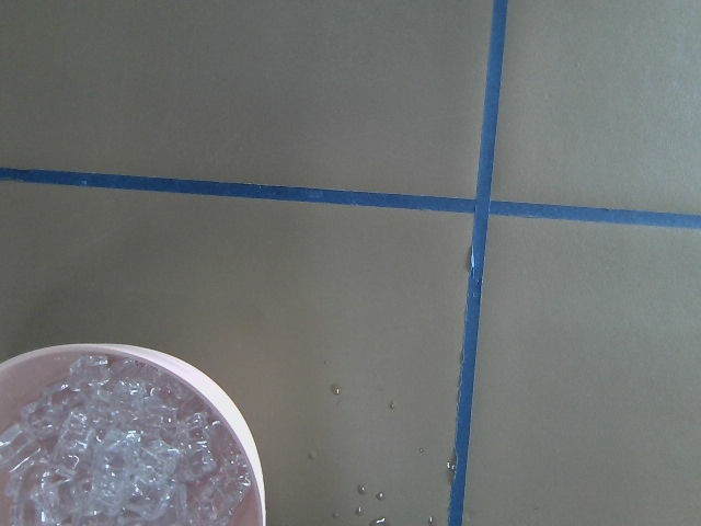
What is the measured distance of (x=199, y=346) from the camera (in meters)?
0.38

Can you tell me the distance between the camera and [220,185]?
0.37 meters

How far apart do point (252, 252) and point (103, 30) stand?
0.19 m

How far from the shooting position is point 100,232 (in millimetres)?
374

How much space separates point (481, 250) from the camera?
1.216 feet

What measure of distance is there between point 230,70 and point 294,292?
0.17 metres

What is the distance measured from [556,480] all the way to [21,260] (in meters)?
0.43

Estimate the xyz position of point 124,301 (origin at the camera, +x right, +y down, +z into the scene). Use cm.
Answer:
(-16.9, 3.0, 37.6)

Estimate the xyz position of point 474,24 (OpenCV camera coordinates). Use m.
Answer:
(0.088, -0.169, 0.362)

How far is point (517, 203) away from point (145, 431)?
302 millimetres

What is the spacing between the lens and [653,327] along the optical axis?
0.37m

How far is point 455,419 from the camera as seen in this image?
0.38 meters

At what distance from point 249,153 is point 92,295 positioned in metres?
0.16

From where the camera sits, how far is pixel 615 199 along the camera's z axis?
36.8 cm

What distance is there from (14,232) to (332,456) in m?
0.29

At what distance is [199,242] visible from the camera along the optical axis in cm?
37.3

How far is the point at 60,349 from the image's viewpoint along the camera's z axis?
0.909 ft

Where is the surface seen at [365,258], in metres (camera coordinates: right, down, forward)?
(0.010, -0.002, 0.372)
